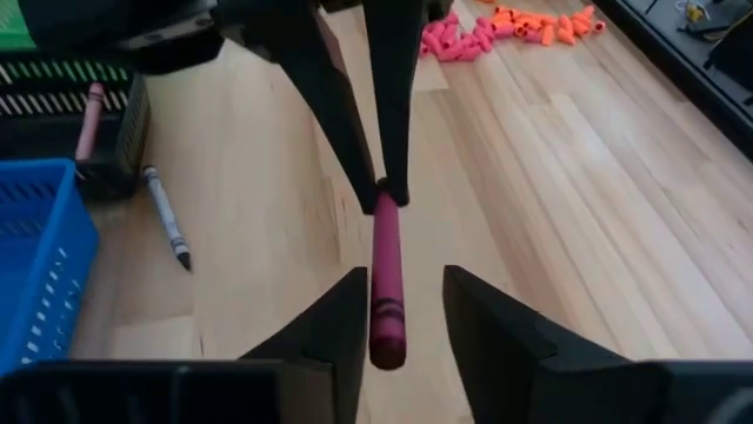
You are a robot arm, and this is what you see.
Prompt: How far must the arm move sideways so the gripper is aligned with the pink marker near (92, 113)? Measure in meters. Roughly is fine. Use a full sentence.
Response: For the fingers to line up with the pink marker near (92, 113), the hand should shift 0.21 meters left.

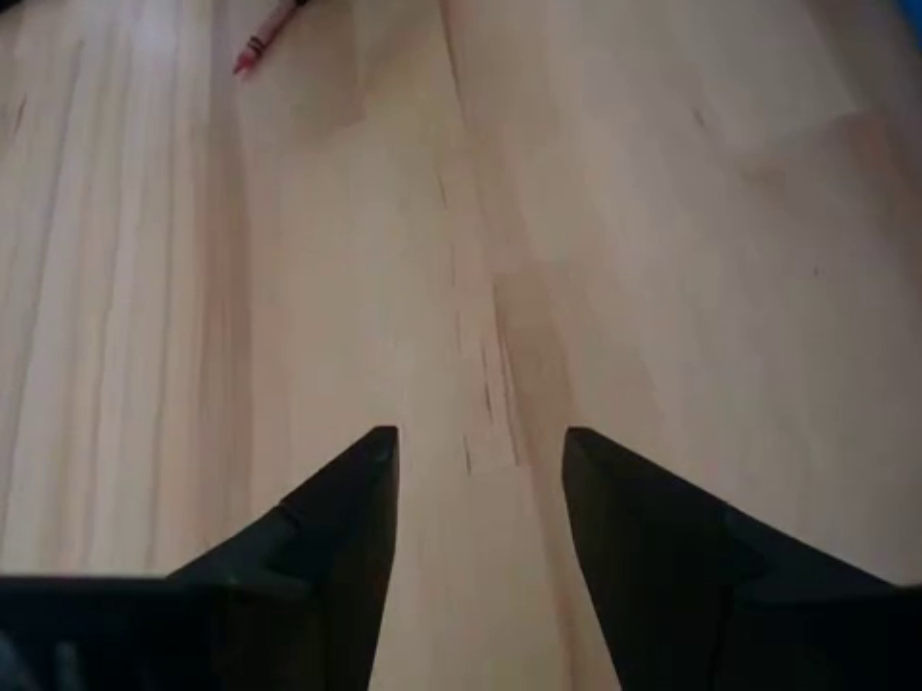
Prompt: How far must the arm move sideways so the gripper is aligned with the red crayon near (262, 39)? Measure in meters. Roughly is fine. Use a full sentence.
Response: For the fingers to line up with the red crayon near (262, 39), the hand should shift 0.10 meters left.

